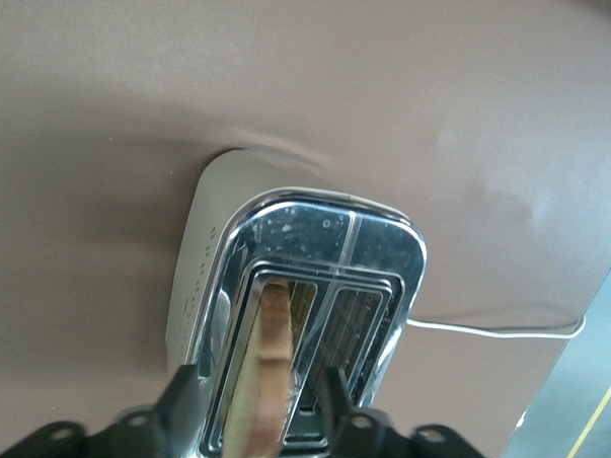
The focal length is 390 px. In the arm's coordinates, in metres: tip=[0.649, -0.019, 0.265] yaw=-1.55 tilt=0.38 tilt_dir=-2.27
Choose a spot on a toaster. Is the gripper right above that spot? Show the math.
Toaster: pixel (369, 244)
Going straight down, the gripper lands at: (228, 291)
Gap right in the picture ≈ 0.094 m
Gap up in the picture ≈ 0.021 m
Picture right, in the arm's axes = (cos(yaw), sin(yaw)) = (cos(-1.55), sin(-1.55)) = (0.021, -1.000)
Picture up, in the arm's axes = (-sin(yaw), cos(yaw)) = (1.000, 0.021)
Move = gap right · picture right + gap up · picture up = 0.094 · (0.021, -1.000) + 0.021 · (1.000, 0.021) = (0.023, -0.094) m
New position = tip + move = (0.649, -0.019) + (0.023, -0.094) = (0.672, -0.113) m
Distance to move = √(0.023² + (-0.094)²) = 0.097 m
Lined up (within 0.02 m)? 0.097 ≥ 0.02, so no
